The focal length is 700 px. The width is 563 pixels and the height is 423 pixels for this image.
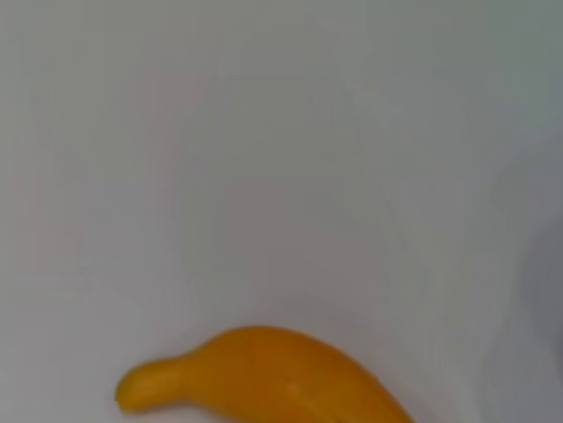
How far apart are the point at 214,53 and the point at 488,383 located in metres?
0.201

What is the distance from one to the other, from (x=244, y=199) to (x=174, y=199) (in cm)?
3.0

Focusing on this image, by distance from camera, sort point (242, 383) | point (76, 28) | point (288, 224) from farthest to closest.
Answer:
point (76, 28), point (288, 224), point (242, 383)

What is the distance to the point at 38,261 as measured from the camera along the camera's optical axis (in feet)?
0.956

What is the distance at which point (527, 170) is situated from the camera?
0.297 m

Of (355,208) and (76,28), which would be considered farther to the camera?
(76,28)

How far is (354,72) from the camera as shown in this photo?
1.099ft

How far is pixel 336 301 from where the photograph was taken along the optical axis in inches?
10.65

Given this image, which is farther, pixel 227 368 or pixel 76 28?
pixel 76 28

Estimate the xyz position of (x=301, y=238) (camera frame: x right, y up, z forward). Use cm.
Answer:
(0.8, -1.1, 28.7)

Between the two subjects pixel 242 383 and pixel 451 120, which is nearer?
pixel 242 383

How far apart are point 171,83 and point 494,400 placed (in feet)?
0.669

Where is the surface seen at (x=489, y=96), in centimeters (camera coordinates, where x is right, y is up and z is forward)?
(9.4, 5.2, 32.0)

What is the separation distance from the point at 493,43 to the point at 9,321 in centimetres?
24.8

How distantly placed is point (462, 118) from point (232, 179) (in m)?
0.106

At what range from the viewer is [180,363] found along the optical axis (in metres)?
0.250

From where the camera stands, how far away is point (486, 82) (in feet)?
1.064

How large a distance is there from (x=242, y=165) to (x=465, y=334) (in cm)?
11.9

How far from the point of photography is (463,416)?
242 millimetres

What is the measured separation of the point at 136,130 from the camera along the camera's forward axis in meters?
0.326

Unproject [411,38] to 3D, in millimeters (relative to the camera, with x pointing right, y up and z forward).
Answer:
(63, 83, 343)

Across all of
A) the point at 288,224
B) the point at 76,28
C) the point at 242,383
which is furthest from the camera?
the point at 76,28

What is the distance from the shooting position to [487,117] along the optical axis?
314 mm
